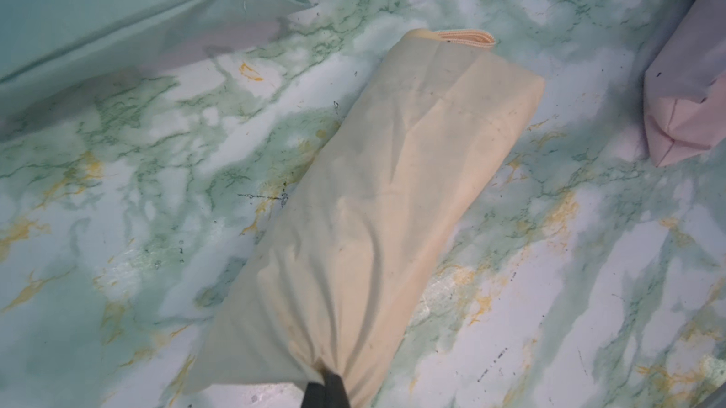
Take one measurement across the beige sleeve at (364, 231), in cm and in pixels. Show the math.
True span ≈ 14.6 cm
Edges: (279, 383), (470, 44)
Span in the image = √((470 - 279)² + (383 - 44)²) = 389 px
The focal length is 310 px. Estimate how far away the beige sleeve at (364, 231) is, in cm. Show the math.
Distance from the camera = focal length · true span / span in the image = 310 · 14.6 / 389 = 11.6 cm
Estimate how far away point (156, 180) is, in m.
0.145
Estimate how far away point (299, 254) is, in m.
0.104
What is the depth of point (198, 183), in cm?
14.9
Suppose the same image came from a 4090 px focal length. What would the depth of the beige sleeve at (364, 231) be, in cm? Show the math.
Distance from the camera = focal length · true span / span in the image = 4090 · 14.6 / 389 = 153.5 cm
